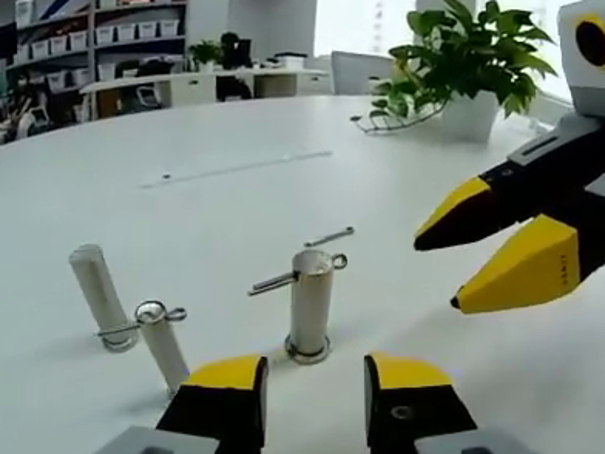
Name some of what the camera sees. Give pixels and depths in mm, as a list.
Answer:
- ringed cotter pin (150, 312): 116 mm
- slimmer metal pin (165, 355): 124 mm

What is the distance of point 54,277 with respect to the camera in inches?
8.35

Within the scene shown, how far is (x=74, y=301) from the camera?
193mm

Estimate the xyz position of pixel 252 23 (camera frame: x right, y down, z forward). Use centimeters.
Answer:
(-87.5, -344.0, 475.3)

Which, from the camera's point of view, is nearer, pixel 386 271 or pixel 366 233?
pixel 386 271

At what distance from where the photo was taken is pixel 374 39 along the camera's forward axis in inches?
123.36

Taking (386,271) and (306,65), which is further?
(306,65)

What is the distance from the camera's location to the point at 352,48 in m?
3.480

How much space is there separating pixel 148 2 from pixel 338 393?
539.8 cm

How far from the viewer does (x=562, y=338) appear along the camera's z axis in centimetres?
17.3

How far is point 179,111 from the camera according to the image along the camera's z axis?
32.90 inches

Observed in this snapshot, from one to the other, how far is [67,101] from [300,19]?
3683 millimetres

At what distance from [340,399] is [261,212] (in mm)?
212

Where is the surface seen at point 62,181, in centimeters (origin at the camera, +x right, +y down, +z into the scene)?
(-35.5, -6.3, 38.4)

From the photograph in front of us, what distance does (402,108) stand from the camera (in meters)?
0.605

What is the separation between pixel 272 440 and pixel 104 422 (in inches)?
3.44

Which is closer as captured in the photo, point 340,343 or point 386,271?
point 340,343

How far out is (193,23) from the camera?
166.16 inches
